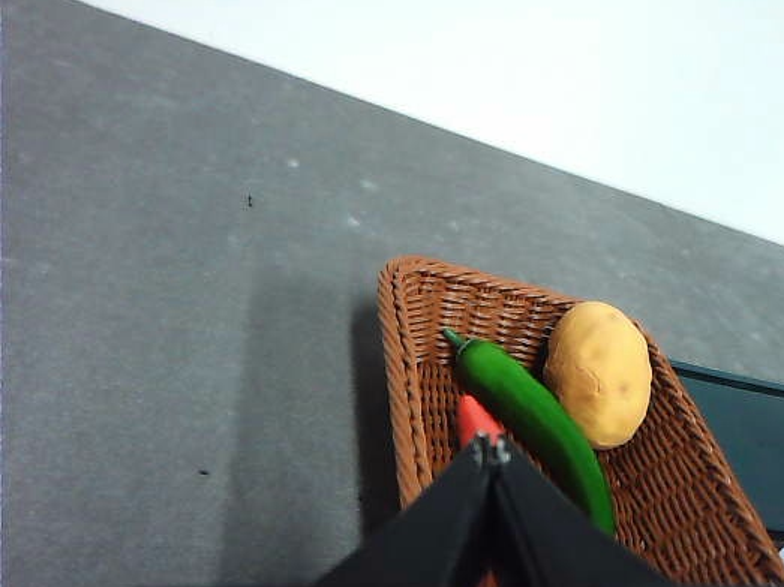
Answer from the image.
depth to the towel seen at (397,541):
No towel visible.
brown wicker basket pixel:
(412,394)
long green pepper pixel:
(532,417)
the yellow-brown potato distance to camera:
387 mm.
